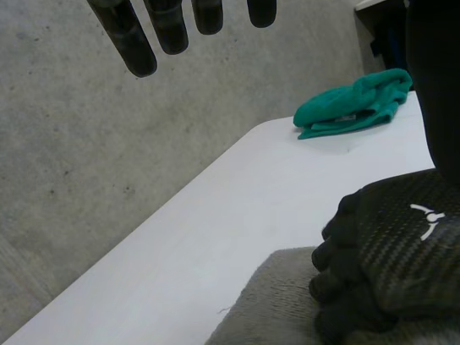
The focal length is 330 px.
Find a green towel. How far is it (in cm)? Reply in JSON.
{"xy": [364, 104], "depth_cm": 61.2}
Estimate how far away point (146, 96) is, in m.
0.73
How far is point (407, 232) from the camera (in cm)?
18.1
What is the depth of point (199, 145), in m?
0.83
